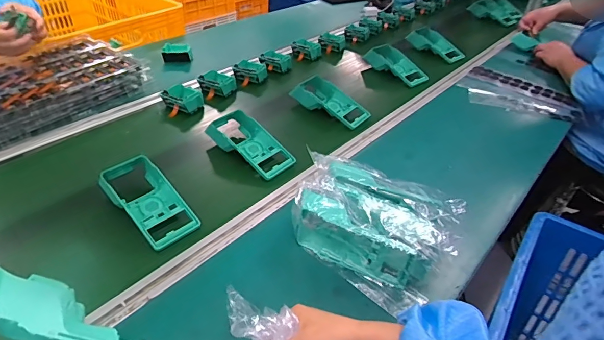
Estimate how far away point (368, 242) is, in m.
0.550
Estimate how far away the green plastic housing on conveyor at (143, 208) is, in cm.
63.4
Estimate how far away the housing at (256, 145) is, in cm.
77.4
